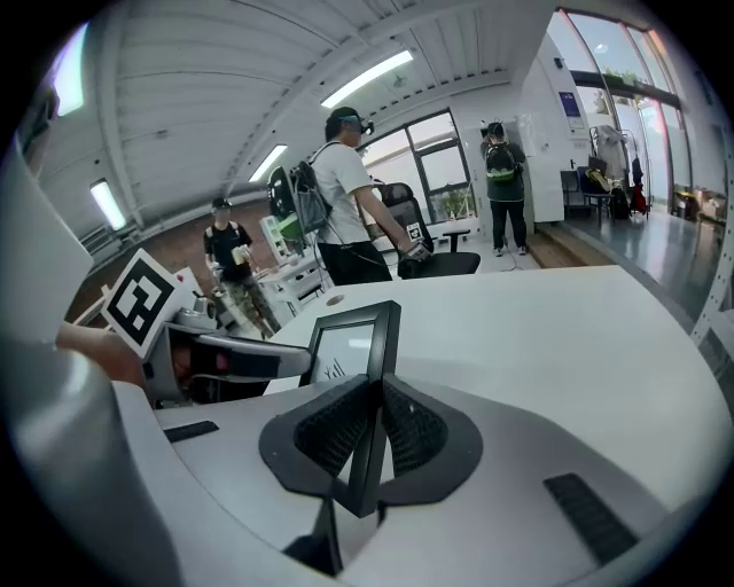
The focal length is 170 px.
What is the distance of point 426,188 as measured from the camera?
3.295m

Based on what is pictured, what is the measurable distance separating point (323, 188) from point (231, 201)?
4.342m

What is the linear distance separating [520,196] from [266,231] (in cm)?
529.5

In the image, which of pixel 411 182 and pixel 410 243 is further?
pixel 411 182

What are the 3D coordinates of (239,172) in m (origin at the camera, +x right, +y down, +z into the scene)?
(-2.584, -2.312, 2.425)

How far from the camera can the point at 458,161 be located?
2.703 m

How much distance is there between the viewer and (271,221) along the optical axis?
408.7 centimetres

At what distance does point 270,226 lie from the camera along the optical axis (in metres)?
4.088

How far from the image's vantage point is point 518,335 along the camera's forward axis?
0.657 ft

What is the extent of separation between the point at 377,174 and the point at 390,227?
12.092 ft

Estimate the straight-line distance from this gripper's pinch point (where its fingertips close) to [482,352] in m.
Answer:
0.183

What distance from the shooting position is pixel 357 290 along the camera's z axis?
0.507 meters

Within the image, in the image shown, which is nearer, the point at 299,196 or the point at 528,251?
the point at 299,196

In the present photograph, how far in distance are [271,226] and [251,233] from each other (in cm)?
55.0

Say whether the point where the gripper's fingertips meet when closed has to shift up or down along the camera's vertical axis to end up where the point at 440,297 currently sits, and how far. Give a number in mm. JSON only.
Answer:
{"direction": "up", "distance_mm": 44}

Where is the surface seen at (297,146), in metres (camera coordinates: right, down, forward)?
(-1.669, -3.210, 2.937)

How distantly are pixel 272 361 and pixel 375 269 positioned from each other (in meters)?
0.889

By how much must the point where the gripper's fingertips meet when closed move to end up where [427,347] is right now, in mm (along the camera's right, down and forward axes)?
(86, 29, 140)

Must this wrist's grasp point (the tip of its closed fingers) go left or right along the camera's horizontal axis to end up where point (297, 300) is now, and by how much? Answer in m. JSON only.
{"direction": "left", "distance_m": 0.667}

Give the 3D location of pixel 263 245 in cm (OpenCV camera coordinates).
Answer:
(-299.4, -127.6, 414.3)

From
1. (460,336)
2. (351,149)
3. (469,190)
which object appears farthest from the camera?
(469,190)

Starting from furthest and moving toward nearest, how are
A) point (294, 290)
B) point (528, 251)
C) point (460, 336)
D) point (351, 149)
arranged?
point (528, 251)
point (294, 290)
point (351, 149)
point (460, 336)

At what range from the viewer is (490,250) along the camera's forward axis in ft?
7.665

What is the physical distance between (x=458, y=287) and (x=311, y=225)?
0.787 metres

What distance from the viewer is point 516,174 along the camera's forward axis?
4.689ft

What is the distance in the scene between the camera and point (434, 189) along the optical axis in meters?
3.236

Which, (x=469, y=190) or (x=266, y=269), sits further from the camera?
(x=266, y=269)
